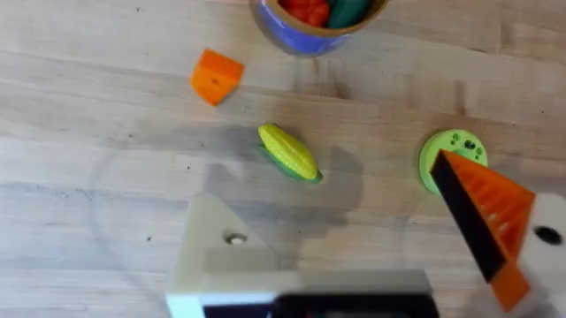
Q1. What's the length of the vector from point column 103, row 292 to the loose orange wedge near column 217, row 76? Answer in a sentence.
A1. distance from point column 103, row 292 to the loose orange wedge near column 217, row 76 is roughly 32.3 centimetres

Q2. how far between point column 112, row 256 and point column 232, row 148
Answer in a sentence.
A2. Measured in 3D, the distance from point column 112, row 256 to point column 232, row 148 is 21.4 centimetres.

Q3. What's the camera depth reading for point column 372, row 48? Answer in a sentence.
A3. The range from the camera to point column 372, row 48 is 50.5 centimetres.

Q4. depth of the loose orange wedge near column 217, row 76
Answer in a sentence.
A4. The distance between the camera and the loose orange wedge near column 217, row 76 comes out to 42.4 centimetres.

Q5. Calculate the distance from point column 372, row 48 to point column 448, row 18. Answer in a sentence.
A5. In the real scene, point column 372, row 48 and point column 448, row 18 are separated by 14.8 centimetres, point to point.

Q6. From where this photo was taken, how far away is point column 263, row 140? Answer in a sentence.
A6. The distance between the lens and point column 263, row 140 is 44.5 centimetres.

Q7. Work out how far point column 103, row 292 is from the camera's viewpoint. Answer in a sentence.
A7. Looking through the camera, point column 103, row 292 is about 42.5 centimetres away.

